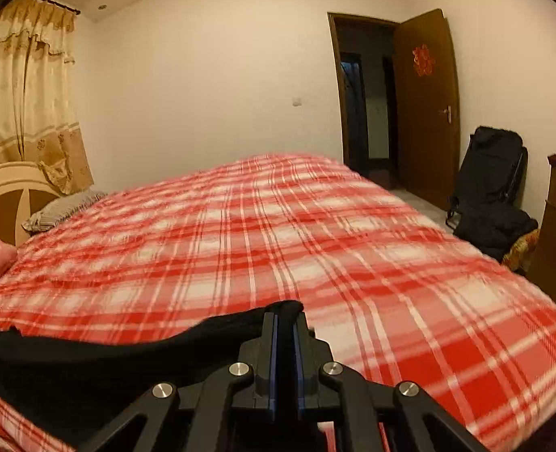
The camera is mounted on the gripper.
distance from camera to the point at (214, 174) (feet): 4.4
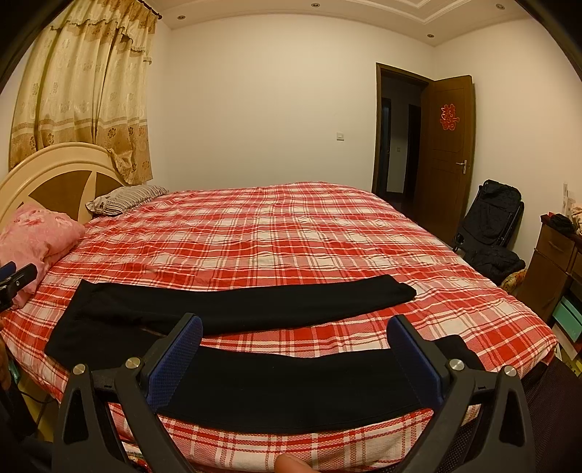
distance from camera to the point at (122, 277) (feet): 1.6
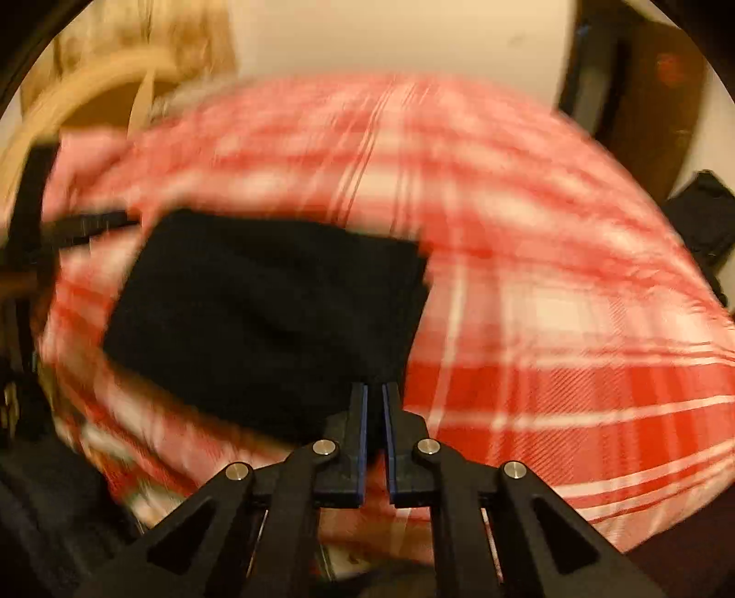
distance from camera to the point at (432, 205) (feet): 0.9
